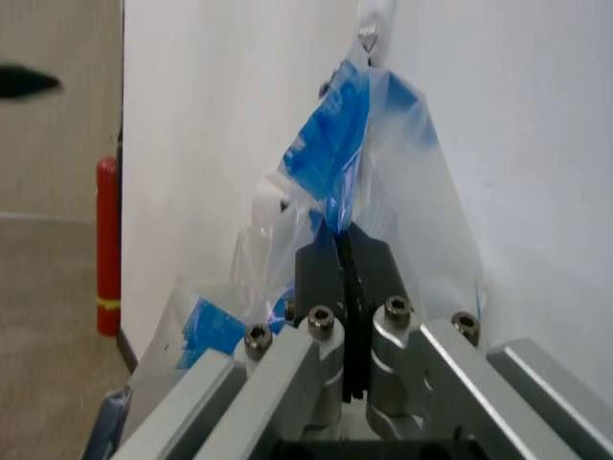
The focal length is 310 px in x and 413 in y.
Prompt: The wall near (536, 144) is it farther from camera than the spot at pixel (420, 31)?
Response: no

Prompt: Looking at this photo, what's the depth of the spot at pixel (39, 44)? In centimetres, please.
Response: 159.2 centimetres

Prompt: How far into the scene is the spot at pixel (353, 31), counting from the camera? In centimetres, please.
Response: 31.5 centimetres

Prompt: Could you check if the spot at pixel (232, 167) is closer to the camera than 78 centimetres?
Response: yes

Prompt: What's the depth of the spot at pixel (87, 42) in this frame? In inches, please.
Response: 67.0 inches

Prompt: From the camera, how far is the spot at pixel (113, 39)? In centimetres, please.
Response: 176.7 centimetres

